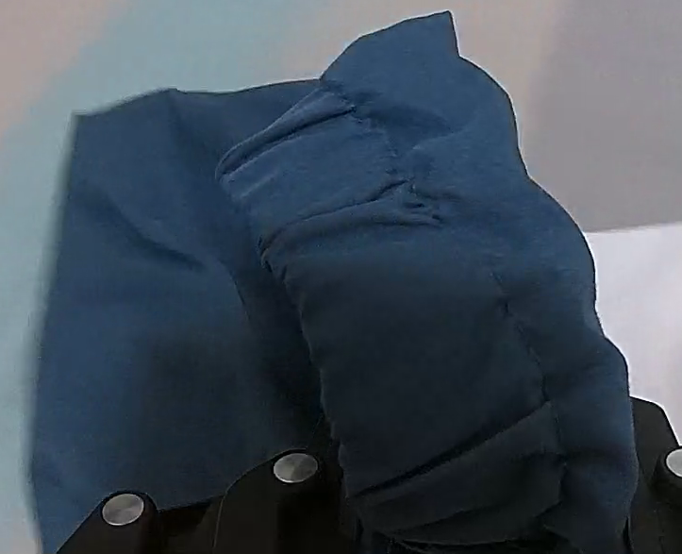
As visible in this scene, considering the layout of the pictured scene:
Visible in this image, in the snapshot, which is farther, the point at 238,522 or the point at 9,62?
the point at 9,62

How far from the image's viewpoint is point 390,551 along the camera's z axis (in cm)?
8.0

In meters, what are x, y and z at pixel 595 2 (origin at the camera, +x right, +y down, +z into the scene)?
(0.175, -0.198, 0.357)

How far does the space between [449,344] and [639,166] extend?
279 mm

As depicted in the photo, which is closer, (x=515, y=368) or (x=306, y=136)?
(x=515, y=368)

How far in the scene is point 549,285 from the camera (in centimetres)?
6.9

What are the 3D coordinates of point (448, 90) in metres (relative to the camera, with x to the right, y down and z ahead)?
(0.017, -0.030, 0.091)

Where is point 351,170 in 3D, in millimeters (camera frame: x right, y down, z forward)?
(1, -15, 84)

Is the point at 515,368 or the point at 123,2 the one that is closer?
the point at 515,368

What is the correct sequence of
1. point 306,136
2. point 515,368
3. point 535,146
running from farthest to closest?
point 535,146 > point 306,136 > point 515,368

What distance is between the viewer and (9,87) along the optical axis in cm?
33.0

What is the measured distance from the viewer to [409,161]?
83 mm

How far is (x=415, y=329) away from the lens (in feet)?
0.235

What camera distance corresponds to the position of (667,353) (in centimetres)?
21.4

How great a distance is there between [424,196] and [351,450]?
3.5 cm

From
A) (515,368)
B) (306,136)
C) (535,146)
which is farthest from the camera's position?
(535,146)

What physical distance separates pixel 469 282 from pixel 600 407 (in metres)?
0.023

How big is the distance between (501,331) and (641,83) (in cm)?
33.3

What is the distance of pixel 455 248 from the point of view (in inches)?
2.84

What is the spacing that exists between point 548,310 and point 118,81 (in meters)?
0.330

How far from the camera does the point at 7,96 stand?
326mm

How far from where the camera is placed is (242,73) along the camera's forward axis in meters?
0.327

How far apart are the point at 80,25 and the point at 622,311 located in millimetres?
378
